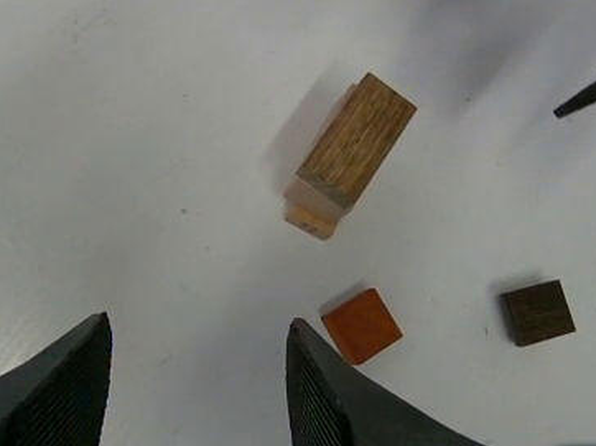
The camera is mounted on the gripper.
Calling sorted(objects, key=lambda o: o.y) on pixel coordinates with y pointing down, which is first, the reddish cube located at column 361, row 328 or the smaller light tan block located at column 311, row 219? Answer: the smaller light tan block
Scanning this photo from top to bottom, which do you reach first, the smaller light tan block located at column 311, row 219 or the reddish cube located at column 361, row 328? Answer: the smaller light tan block
